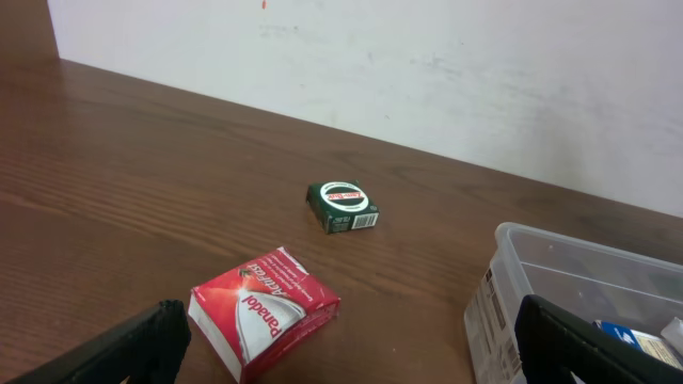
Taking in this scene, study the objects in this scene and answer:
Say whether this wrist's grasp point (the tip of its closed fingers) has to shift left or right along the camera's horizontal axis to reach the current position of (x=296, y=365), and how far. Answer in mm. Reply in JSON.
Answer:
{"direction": "left", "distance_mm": 33}

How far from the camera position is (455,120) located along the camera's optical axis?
584mm

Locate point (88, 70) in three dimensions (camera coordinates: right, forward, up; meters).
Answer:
(-0.442, 0.592, 0.211)

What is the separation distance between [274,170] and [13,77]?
17.14 inches

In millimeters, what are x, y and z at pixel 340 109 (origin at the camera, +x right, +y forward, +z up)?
(-5, 598, 144)

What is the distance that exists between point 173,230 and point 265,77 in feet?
1.130

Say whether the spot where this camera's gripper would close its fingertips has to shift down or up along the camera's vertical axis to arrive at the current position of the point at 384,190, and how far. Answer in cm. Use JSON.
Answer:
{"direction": "up", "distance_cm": 3.7}

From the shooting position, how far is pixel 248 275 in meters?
0.261

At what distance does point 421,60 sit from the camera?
0.540 m

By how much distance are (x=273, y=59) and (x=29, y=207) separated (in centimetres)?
38.4

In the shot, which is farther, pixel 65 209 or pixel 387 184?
pixel 387 184

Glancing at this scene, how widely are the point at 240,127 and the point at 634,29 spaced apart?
59.0 centimetres

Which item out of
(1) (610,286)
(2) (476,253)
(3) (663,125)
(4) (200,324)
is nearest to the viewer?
(4) (200,324)

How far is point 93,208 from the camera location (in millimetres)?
332

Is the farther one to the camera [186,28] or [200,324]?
[186,28]

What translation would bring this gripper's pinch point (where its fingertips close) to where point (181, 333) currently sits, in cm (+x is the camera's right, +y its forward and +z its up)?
(-4.3, -0.2, -0.4)

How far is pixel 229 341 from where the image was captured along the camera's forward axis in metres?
0.218

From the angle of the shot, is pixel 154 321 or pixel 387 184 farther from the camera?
pixel 387 184

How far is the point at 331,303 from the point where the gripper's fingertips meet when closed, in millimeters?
176

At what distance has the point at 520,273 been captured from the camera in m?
0.227

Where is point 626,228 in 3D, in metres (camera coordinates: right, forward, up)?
(0.453, 0.548, -0.057)

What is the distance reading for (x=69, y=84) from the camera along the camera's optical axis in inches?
21.13

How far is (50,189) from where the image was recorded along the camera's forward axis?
0.341 meters

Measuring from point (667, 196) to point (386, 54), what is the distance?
566mm

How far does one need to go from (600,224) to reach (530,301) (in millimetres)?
582

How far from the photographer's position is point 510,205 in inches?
20.76

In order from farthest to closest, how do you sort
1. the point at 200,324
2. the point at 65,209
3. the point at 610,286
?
the point at 65,209 > the point at 610,286 > the point at 200,324
